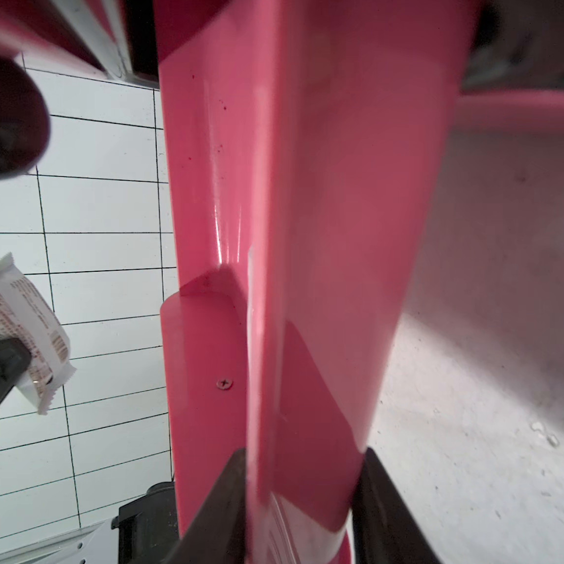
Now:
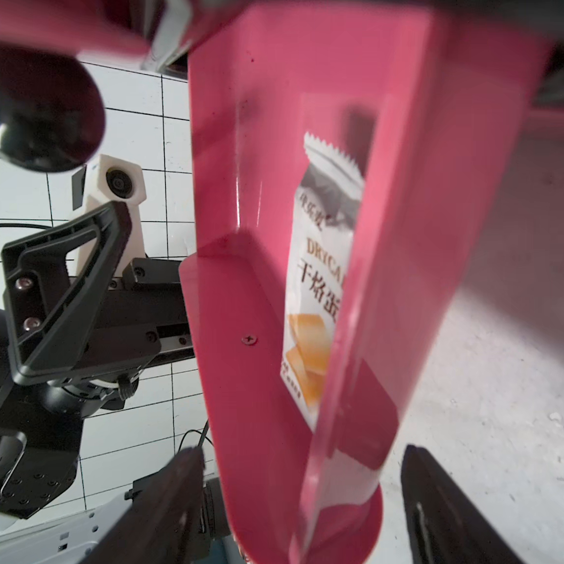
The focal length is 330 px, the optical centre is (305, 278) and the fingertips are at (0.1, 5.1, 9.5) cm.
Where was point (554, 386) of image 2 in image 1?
[535, 394]
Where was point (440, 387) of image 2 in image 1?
[423, 396]
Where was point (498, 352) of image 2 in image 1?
[478, 358]
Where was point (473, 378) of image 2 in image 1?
[455, 386]
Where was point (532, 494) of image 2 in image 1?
[517, 510]
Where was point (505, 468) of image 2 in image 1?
[489, 483]
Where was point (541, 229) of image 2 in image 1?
[516, 230]
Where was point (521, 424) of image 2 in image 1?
[504, 434]
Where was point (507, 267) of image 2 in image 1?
[484, 271]
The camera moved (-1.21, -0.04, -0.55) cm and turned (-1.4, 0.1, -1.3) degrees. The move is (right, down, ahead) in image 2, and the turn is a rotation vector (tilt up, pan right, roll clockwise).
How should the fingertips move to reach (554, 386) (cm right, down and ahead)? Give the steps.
Same point in image 1: (535, 394)
Lens distortion: small
With the camera's turn undone = (535, 394) rotated by (1.4, -0.1, 1.3) degrees = (530, 390)
Shift in x = 530 − 554 = -24 px
Pixels from centre = 530 − 305 = 225 px
Depth = (focal length × move right − pixels from centre × move ahead) / shift = (330 × (-1.21) − 225 × (-0.55)) / (-24) = (-399.3 − (-123.75)) / (-24) = -275.55 / (-24) = 11.5 cm
Right of the camera ≈ 8.7 cm
Down from the camera ≈ 3.5 cm
Offset = (right, down, depth) − fingertips = (8.7, 3.5, 11.5) − (0.1, 5.1, 9.5) = (8.6, -1.6, 2.0) cm
Between the fingers? no
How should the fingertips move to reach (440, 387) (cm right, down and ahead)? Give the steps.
Same point in image 1: (423, 396)
Lens distortion: small
With the camera's turn undone = (423, 396) rotated by (1.4, -0.1, 1.3) degrees = (419, 390)
Shift in x = 419 − 440 = -21 px
Pixels from centre = 419 − 305 = 114 px
Depth = (focal length × move right − pixels from centre × move ahead) / shift = (330 × (-1.21) − 114 × (-0.55)) / (-21) = (-399.3 − (-62.7)) / (-21) = -336.6 / (-21) = 16.0 cm
Right of the camera ≈ 6.5 cm
Down from the camera ≈ 4.9 cm
Offset = (right, down, depth) − fingertips = (6.5, 4.9, 16.0) − (0.1, 5.1, 9.5) = (6.4, -0.2, 6.5) cm
Between the fingers? no
